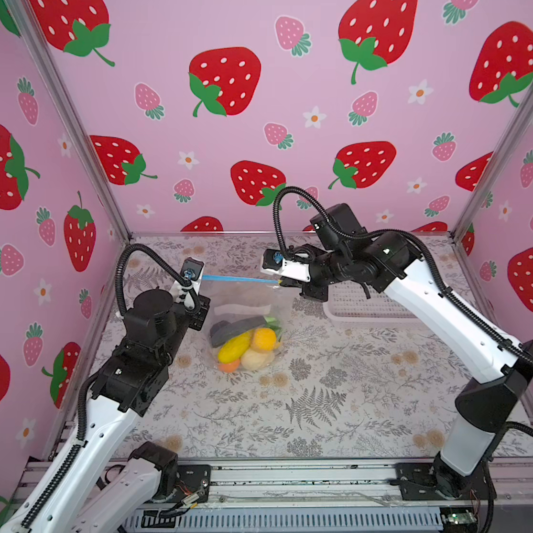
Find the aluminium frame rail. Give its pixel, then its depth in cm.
(245, 498), 74.3 cm
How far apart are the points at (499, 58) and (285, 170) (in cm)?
60.1
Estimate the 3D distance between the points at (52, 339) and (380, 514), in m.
0.834
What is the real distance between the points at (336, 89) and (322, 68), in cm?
6.5
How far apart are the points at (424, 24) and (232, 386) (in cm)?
97.3
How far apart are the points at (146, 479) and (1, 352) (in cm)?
39.5
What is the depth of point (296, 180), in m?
1.115
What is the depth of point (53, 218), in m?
0.874
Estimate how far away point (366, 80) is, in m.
0.881
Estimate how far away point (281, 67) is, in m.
0.859
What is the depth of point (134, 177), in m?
1.090
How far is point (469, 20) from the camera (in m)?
0.778
